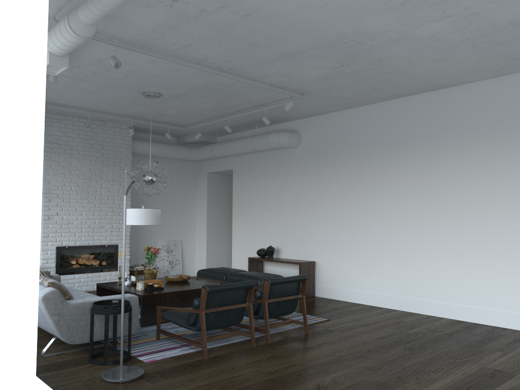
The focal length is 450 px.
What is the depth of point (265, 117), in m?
7.317
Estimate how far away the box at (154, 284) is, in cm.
616.8
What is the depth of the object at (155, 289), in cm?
601.2
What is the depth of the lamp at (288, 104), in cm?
645.5
